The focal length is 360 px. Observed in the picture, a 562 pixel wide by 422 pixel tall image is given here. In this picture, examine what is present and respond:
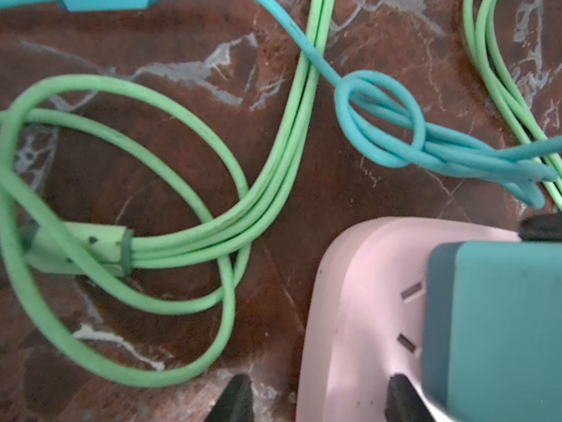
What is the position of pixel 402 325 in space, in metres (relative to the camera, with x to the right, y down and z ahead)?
(0.035, 0.030, 0.100)

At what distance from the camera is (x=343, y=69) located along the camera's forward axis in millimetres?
127

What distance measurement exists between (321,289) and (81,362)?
0.06 m

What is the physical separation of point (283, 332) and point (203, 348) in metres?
0.03

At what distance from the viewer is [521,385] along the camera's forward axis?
66 mm

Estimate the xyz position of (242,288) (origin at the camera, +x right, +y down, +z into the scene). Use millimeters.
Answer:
(-12, 24, 121)

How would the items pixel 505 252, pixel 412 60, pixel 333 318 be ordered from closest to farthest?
1. pixel 505 252
2. pixel 333 318
3. pixel 412 60

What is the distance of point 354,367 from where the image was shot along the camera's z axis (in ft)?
0.32

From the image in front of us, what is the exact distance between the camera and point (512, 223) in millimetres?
148

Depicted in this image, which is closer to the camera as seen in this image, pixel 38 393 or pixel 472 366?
pixel 472 366

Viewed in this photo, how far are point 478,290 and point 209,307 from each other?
0.08 metres

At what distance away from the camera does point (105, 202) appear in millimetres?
111

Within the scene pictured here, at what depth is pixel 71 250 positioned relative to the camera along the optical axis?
0.310 feet

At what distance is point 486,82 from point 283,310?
0.383 feet

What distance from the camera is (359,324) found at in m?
0.10

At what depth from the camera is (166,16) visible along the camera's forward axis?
0.373 feet

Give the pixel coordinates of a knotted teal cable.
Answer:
(394, 145)

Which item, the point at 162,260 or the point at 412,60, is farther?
the point at 412,60
